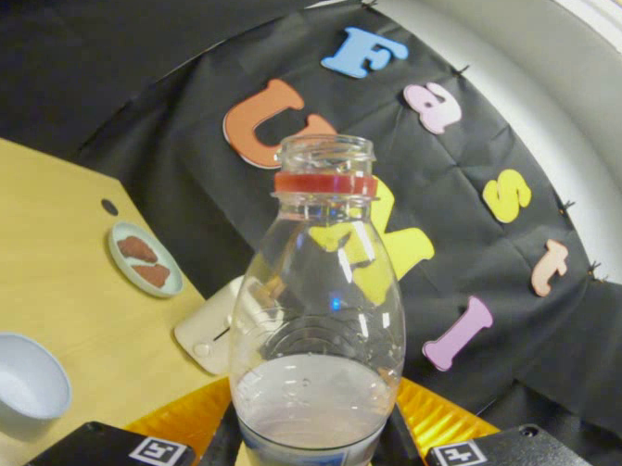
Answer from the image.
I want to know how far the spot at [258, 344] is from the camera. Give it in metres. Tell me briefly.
The depth of the spot at [258, 344] is 0.087 metres.
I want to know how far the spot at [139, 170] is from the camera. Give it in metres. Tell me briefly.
The depth of the spot at [139, 170] is 0.800 metres.
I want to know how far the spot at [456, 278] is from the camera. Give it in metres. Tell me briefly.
The depth of the spot at [456, 278] is 0.881 metres.
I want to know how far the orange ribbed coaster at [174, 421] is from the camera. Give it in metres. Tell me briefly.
The depth of the orange ribbed coaster at [174, 421] is 0.083 metres.
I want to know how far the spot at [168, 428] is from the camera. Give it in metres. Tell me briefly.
The depth of the spot at [168, 428] is 0.077 metres.
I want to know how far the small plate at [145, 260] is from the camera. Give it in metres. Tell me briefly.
The depth of the small plate at [145, 260] is 0.565 metres.
